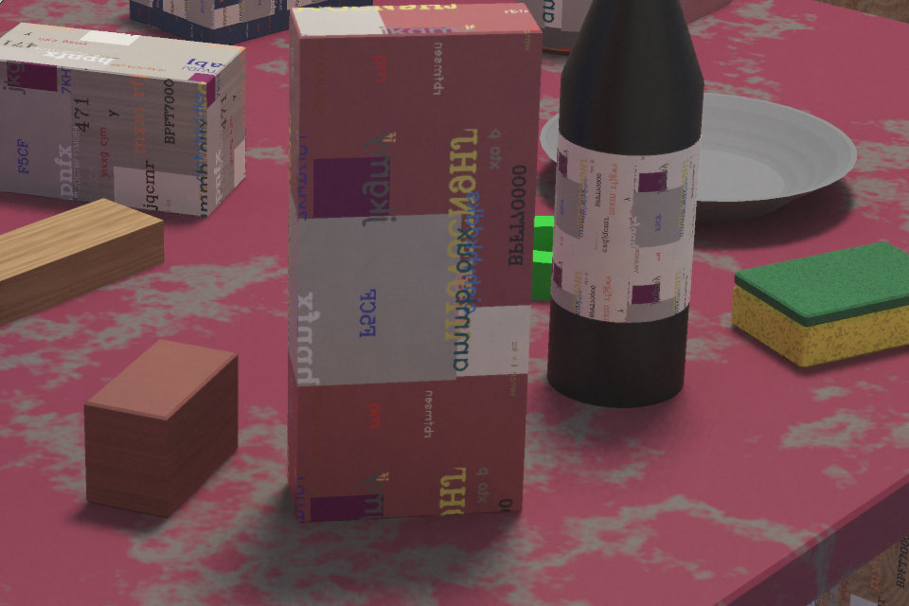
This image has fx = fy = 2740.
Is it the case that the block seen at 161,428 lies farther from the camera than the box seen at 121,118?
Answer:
No.
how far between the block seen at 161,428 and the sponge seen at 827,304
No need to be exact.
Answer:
0.3 m.
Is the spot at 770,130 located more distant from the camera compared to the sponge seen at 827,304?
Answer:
Yes.
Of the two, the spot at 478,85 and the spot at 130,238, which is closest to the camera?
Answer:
The spot at 478,85.
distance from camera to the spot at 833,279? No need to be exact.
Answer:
1.2 m.
